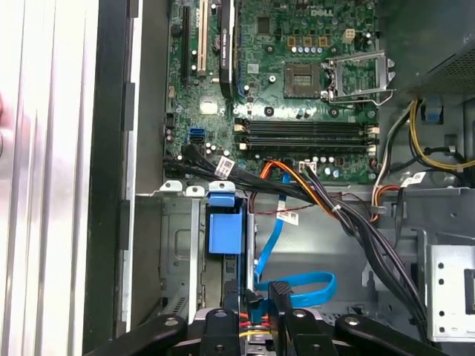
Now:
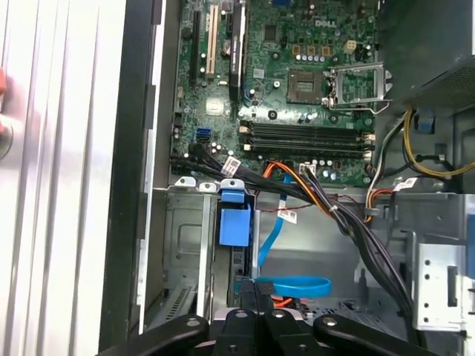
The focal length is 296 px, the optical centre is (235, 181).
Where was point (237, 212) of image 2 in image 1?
[228, 217]
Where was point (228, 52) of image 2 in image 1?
[218, 47]
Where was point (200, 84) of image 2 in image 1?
[192, 82]
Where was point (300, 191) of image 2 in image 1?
[300, 191]
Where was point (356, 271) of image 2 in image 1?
[364, 273]
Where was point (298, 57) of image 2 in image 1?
[294, 49]
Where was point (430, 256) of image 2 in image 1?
[444, 259]
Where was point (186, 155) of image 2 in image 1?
[180, 157]
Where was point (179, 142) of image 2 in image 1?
[172, 143]
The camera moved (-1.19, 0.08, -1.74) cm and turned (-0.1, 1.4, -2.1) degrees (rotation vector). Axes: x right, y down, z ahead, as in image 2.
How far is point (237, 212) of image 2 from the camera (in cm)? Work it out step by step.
Same point in image 1: (228, 217)
Lens distortion: small
Corrected for the turn = (228, 217) rotated by (0.1, -1.4, 2.1) degrees = (219, 216)
Shift in x = 219 - 237 = -18 px
Pixels from centre = 219 - 235 = -16 px
Depth = (focal length * move right - pixels from centre * move ahead) / shift = (296 * (-1.19) - (-16) * (-1.74)) / (-18) = (-352.24 - 27.84) / (-18) = -380.08 / (-18) = 21.1 cm
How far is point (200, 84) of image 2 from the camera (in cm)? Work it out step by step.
Same point in image 1: (192, 82)
Lens distortion: small
Corrected for the turn = (192, 82) rotated by (0.1, -1.4, 2.1) degrees = (188, 79)
Shift in x = 188 - 200 = -12 px
Pixels from centre = 188 - 235 = -47 px
Depth = (focal length * move right - pixels from centre * move ahead) / shift = (296 * (-1.19) - (-47) * (-1.74)) / (-12) = (-352.24 - 81.78) / (-12) = -434.02 / (-12) = 36.2 cm
